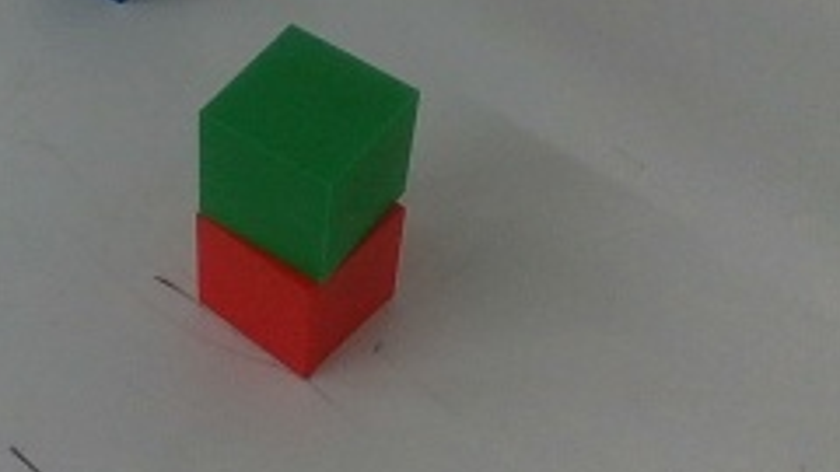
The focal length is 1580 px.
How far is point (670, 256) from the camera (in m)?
0.581
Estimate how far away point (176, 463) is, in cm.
52.1
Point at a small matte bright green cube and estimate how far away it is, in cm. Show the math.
Location: (313, 120)
Endpoints: (253, 240), (355, 57)
Span in pixels = √((355 - 253)² + (240 - 57)²) = 210 px
Physical span ≈ 6.8 cm
Depth = focal length × physical span / span in pixels = 1580 × 6.8 / 210 = 51.2 cm
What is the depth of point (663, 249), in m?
0.583
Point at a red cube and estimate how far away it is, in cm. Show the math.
Location: (295, 316)
Endpoints: (204, 300), (393, 287)
Span in pixels = √((393 - 204)² + (300 - 287)²) = 189 px
Physical span ≈ 6.6 cm
Depth = focal length × physical span / span in pixels = 1580 × 6.6 / 189 = 55.2 cm
